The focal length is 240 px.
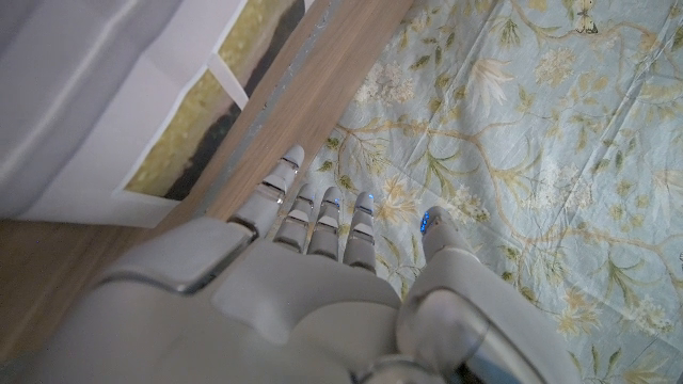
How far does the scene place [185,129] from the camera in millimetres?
144

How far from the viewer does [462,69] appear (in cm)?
51.0

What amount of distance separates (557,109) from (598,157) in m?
0.128

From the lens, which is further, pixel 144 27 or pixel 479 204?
pixel 479 204

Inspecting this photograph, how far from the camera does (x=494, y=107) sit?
1.652ft

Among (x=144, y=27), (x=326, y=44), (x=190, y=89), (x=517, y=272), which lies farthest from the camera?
(x=517, y=272)

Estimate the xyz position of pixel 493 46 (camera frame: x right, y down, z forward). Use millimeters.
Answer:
(313, -302, 503)

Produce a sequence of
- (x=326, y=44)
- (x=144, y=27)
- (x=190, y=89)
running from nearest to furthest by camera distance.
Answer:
(x=144, y=27) → (x=190, y=89) → (x=326, y=44)

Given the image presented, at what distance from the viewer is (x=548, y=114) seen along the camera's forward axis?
510mm

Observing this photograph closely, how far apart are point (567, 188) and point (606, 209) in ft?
0.300

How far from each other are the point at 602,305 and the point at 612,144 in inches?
12.52

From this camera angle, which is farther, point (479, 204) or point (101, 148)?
point (479, 204)

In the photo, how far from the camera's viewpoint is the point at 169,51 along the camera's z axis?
0.372ft

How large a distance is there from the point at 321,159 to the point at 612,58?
0.651 m

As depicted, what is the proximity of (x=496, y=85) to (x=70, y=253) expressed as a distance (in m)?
0.655

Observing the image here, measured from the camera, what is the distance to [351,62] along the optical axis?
0.396 m

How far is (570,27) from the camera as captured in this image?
50.5 centimetres

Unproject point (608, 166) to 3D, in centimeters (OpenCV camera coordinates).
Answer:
(56.1, -6.6, 50.7)

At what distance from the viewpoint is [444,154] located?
0.516m

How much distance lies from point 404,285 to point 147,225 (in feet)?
1.522

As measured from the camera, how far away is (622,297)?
1.647 feet

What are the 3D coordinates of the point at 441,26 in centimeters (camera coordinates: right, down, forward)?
(21.0, -35.5, 52.2)
